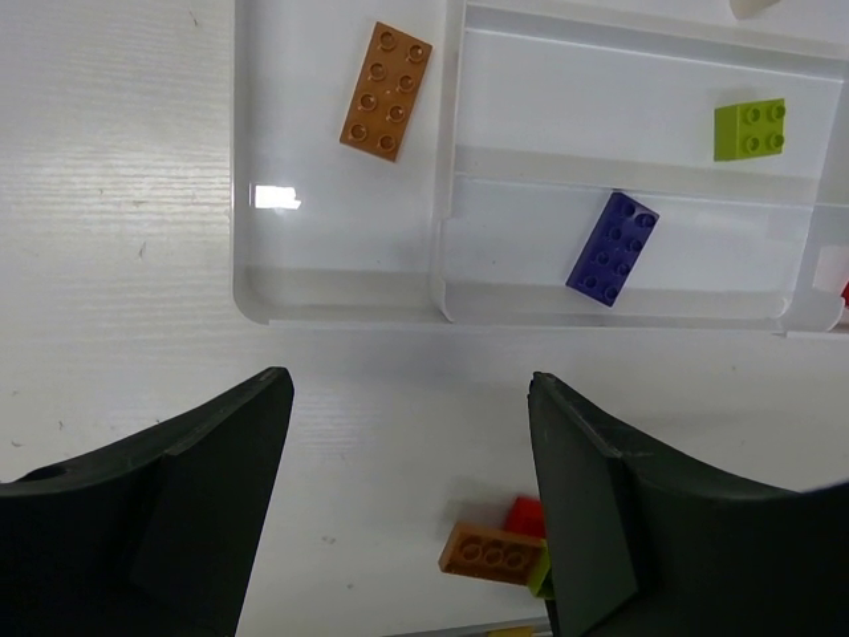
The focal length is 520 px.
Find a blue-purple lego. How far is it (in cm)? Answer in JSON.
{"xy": [608, 258], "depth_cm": 31.4}
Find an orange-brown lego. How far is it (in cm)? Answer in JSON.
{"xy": [395, 56], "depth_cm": 27.0}
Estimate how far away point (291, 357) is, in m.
0.307
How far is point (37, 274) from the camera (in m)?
0.271
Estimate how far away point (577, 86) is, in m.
0.299
